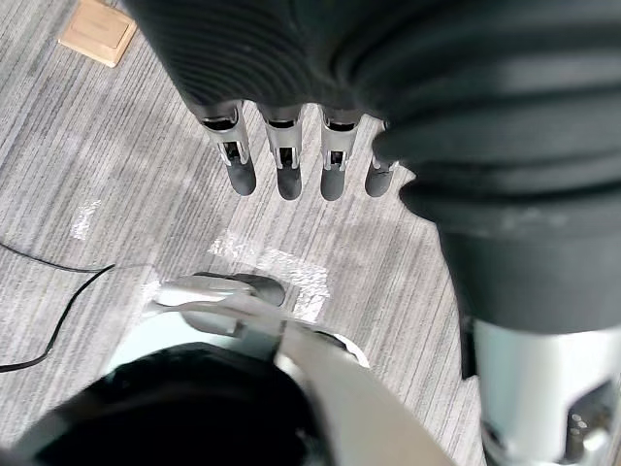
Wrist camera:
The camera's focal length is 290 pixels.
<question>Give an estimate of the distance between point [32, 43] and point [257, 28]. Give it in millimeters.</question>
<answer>755 millimetres</answer>
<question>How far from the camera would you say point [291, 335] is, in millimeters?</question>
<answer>184 millimetres</answer>
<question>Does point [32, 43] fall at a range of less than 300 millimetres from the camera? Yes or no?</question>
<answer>no</answer>
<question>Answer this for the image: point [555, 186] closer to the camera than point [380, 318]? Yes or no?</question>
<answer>yes</answer>
